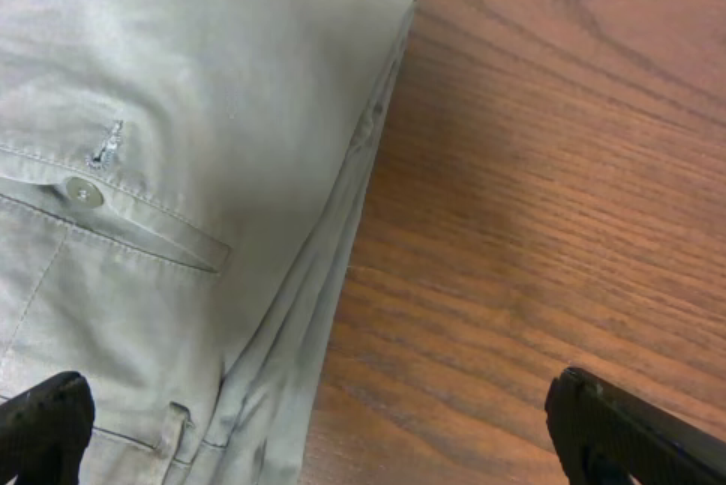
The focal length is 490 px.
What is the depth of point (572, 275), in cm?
23.3
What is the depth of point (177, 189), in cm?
19.8
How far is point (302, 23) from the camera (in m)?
0.222
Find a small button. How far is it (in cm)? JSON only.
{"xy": [83, 192], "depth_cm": 19.3}
